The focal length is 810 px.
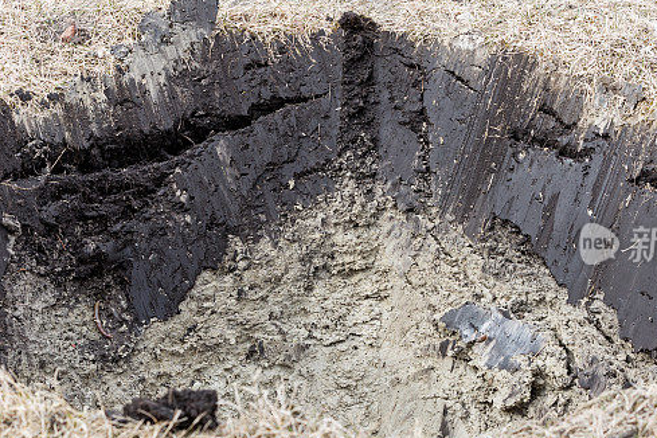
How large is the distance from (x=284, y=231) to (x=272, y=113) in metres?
0.69

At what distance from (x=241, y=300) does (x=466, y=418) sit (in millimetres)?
1426

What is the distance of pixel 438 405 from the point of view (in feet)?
14.3

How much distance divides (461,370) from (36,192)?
237cm

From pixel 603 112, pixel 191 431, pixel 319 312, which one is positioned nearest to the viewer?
pixel 191 431

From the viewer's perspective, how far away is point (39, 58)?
4.35m

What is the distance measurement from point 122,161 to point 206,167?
0.44 meters

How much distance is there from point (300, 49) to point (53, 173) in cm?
149

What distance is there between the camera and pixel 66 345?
416 cm

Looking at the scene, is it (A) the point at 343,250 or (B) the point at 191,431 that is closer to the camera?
(B) the point at 191,431

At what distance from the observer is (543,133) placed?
413 centimetres

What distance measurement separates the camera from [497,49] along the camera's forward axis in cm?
428

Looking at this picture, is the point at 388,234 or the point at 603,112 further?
the point at 388,234

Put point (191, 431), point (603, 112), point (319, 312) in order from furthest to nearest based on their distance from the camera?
1. point (319, 312)
2. point (603, 112)
3. point (191, 431)

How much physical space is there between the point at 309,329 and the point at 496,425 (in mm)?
1237

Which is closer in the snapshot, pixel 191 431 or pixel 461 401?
pixel 191 431

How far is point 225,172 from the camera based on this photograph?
4503 millimetres

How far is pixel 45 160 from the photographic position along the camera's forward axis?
4133 mm

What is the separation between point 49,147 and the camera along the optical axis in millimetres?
4127

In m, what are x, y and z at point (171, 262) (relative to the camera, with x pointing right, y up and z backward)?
(-0.87, -0.24, -4.48)

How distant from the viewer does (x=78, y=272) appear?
421 centimetres

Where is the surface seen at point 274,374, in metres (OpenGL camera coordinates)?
(-0.31, -0.89, -4.66)

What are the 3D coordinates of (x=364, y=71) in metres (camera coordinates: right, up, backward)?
(0.21, 0.84, -4.66)
